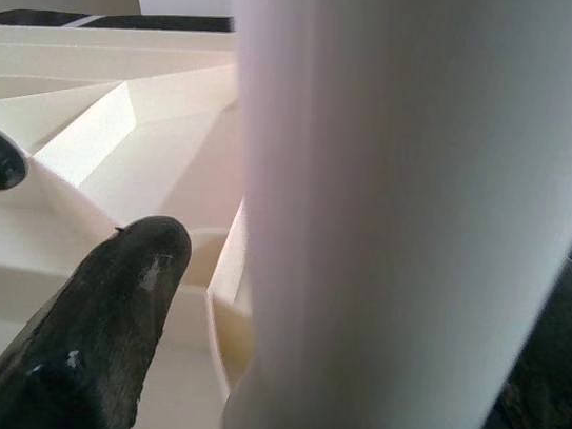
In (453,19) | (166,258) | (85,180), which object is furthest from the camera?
(85,180)

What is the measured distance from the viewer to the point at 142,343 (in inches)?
2.79

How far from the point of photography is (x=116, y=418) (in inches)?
2.50

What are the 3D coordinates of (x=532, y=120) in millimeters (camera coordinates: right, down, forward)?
(40, -15, 68)

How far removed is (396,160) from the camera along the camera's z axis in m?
0.070

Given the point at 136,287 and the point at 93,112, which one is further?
the point at 93,112

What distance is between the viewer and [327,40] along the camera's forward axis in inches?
2.80

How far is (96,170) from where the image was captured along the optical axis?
10.49 inches

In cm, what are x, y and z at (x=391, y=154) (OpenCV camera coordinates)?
(1.7, -1.0, 7.0)

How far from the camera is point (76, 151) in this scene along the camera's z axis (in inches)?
10.00

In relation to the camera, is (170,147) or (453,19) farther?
(170,147)

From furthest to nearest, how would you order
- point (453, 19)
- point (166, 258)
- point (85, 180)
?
point (85, 180), point (166, 258), point (453, 19)

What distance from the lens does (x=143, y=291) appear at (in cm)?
7.3

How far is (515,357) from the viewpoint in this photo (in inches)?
2.60

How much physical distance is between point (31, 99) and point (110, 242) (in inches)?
10.02

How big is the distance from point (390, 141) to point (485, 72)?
0.056 feet

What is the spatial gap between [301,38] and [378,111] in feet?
0.070

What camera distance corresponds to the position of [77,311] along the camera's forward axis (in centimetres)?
6.4

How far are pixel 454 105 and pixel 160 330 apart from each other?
0.063 metres

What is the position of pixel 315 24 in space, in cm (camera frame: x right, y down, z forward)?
(0.5, -3.3, 7.2)

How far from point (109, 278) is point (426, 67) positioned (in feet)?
0.198
